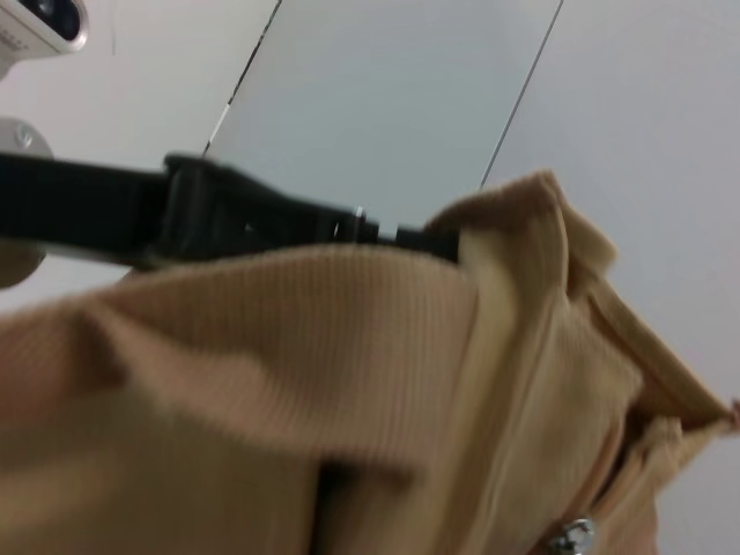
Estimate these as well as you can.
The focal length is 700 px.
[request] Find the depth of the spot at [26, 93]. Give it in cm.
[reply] The depth is 76.0 cm.
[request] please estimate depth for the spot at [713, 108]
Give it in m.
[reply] Depth: 0.654 m.
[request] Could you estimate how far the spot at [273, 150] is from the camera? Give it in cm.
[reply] Roughly 88.1 cm.
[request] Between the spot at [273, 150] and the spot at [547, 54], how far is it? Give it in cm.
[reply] approx 34.7 cm
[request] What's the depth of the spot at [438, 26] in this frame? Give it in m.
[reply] 0.831 m.
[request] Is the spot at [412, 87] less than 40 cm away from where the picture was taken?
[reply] nope
